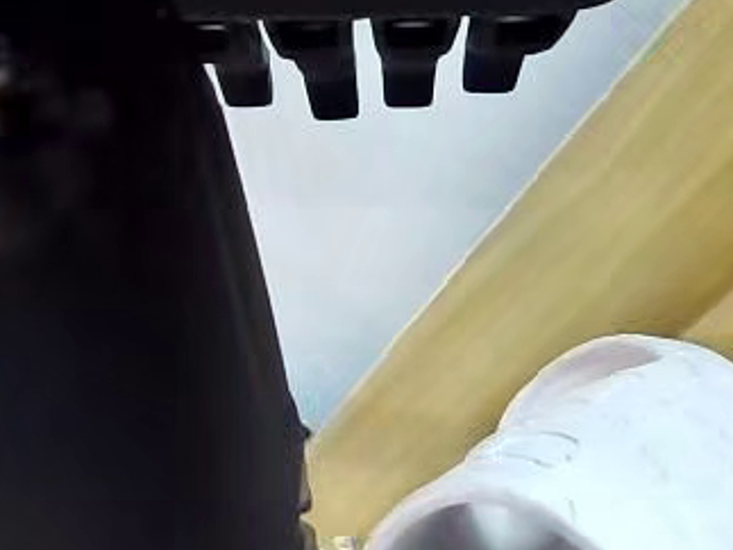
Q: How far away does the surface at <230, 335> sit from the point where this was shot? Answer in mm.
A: The camera is 58 mm from the surface at <230, 335>.
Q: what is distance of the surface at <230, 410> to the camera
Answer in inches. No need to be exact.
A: Depth: 2 in.
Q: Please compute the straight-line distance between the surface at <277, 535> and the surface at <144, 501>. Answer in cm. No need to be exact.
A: I get 2 cm.
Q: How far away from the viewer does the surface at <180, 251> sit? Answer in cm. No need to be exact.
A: I'd say 5 cm.
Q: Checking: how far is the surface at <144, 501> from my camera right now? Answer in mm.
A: The depth is 56 mm.
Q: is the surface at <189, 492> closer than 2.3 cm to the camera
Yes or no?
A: no
